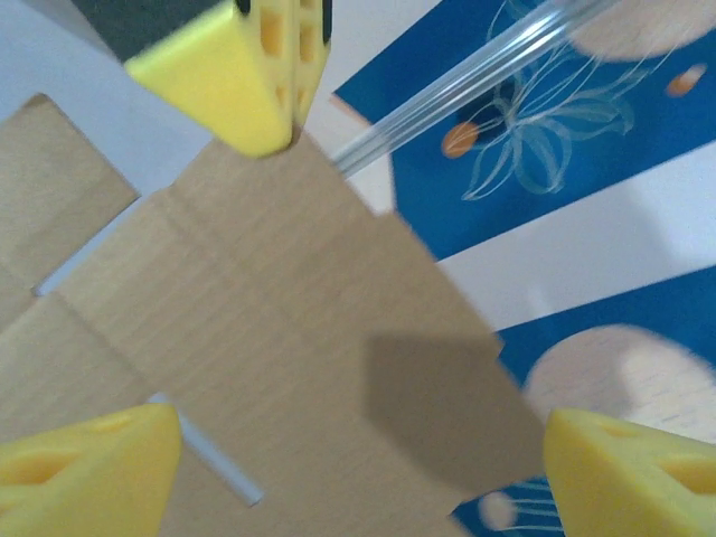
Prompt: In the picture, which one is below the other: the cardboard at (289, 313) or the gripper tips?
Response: the gripper tips

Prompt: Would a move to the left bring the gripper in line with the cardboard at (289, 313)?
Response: yes

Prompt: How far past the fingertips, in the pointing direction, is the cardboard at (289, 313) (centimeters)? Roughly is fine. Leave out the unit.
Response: 4

